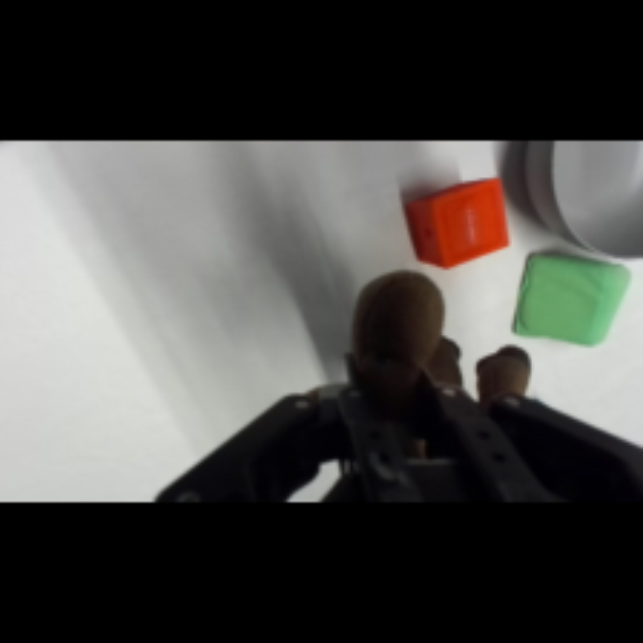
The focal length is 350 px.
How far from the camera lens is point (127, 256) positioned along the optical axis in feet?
0.94

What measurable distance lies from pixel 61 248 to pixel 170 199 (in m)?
0.10

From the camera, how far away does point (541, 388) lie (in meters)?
0.38

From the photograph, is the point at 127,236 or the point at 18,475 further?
the point at 18,475

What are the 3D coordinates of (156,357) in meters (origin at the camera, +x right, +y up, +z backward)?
(-0.151, -0.029, -0.316)

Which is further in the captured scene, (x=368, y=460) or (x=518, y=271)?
(x=518, y=271)

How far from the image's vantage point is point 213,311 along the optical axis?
0.31m

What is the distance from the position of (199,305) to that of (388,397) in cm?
22.6

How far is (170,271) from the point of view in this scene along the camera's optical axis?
296mm

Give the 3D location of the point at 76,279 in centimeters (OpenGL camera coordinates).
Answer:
(-20.5, 3.8, -28.8)

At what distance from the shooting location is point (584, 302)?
12.44 inches

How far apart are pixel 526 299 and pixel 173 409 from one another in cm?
35.8

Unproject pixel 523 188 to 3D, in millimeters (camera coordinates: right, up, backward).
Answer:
(183, 126, -315)

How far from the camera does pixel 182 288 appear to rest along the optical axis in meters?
0.30

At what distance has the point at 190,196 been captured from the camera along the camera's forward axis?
0.923 feet

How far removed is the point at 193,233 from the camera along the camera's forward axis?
29.0cm

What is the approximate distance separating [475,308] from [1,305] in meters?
0.42

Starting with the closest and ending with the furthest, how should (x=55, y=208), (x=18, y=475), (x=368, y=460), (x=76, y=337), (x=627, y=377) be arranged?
(x=368, y=460) → (x=55, y=208) → (x=76, y=337) → (x=18, y=475) → (x=627, y=377)

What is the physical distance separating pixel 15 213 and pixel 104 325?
10.5 cm

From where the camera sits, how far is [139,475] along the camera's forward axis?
1.144 ft

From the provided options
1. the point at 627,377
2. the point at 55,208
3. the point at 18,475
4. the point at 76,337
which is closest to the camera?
the point at 55,208

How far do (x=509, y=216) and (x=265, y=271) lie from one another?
230 millimetres

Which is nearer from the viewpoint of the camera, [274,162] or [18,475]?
[274,162]
